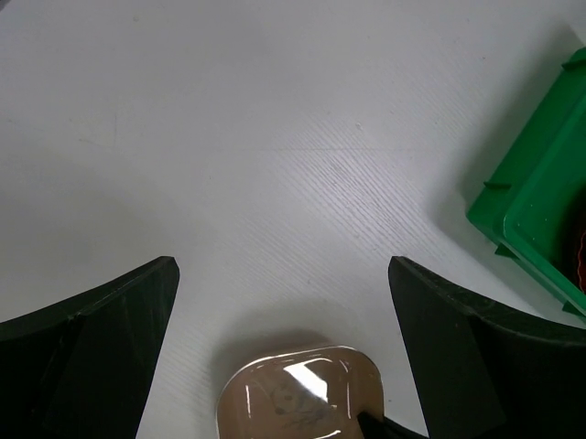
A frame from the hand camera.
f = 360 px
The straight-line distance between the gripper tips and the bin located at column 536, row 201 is 35.4 cm.
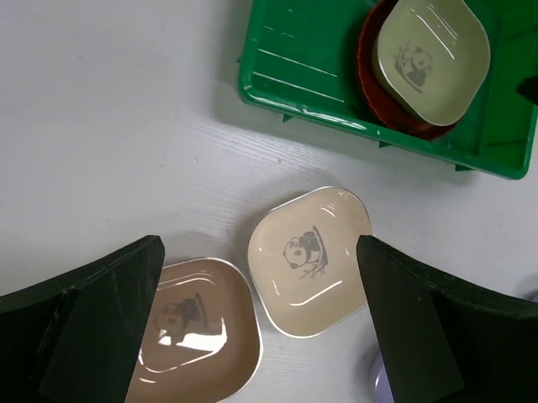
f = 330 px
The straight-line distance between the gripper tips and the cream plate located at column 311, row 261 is 23.4 cm.
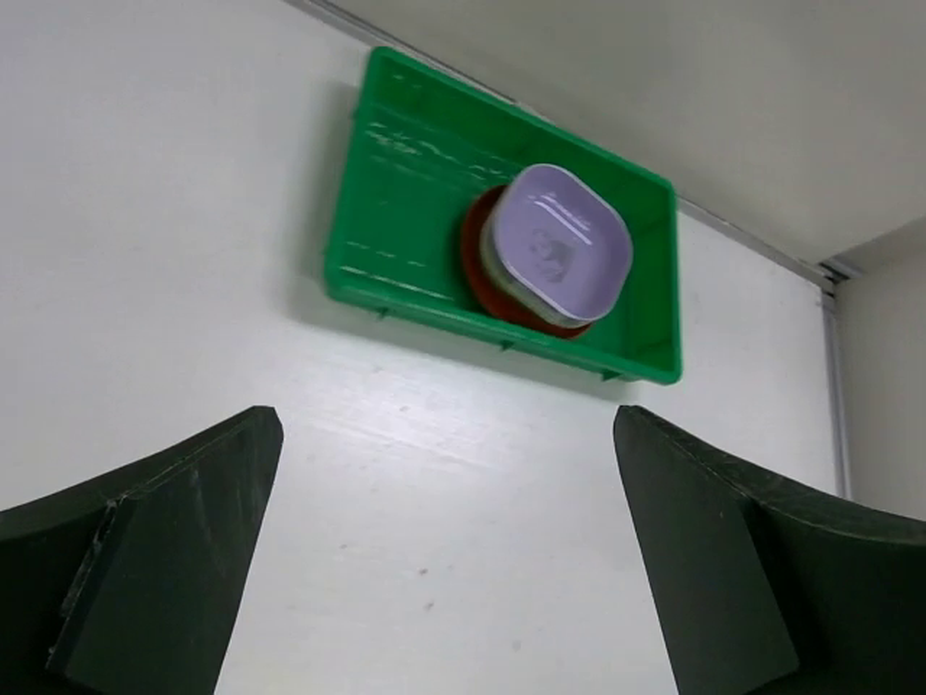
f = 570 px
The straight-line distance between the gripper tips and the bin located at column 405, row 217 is 42.4 cm.
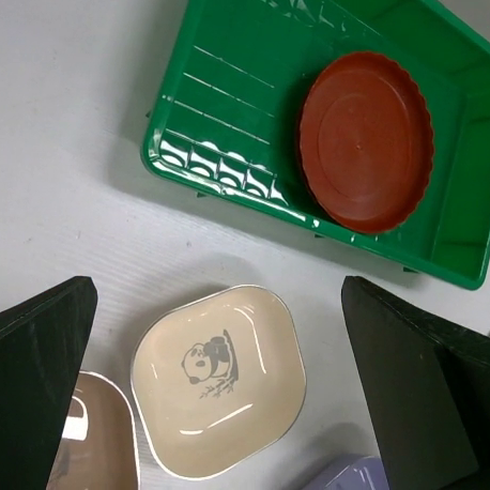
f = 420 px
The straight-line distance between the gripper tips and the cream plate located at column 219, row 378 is 24.5 cm.
